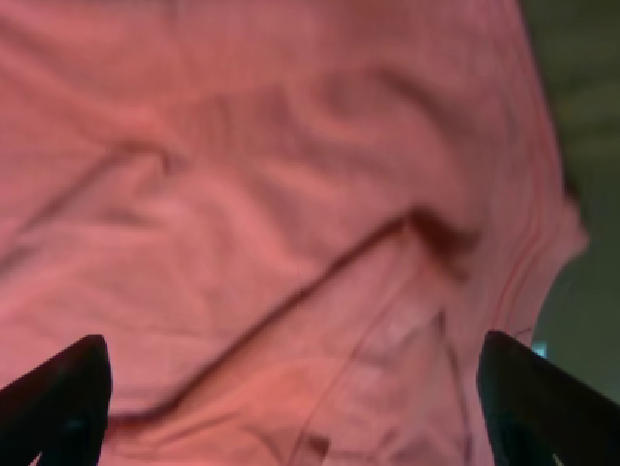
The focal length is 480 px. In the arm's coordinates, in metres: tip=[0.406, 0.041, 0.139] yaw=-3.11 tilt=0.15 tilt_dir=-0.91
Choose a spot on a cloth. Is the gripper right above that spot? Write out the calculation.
Cloth: at (200, 159)
Going straight down, the gripper lands at: (319, 176)
Gap right in the image ~ -0.060 m
Gap up in the image ~ 0.006 m
Image right, in the arm's axes = (cos(yaw), sin(yaw)) = (cos(-3.11), sin(-3.11)) = (-1.000, -0.032)
Image up, in the arm's axes = (-sin(yaw), cos(yaw)) = (0.032, -1.000)
Move = gap right * image right + gap up * image up = -0.060 * (-1.000, -0.032) + 0.006 * (0.032, -1.000) = (0.060, -0.004) m
Goal = tip + move = (0.406, 0.041) + (0.060, -0.004) = (0.466, 0.037) m
Length of the move = sqrt(0.060**2 + (-0.004)**2) = 0.060 m
Lined up (within 0.02 m)? 0.060 >= 0.02, so no
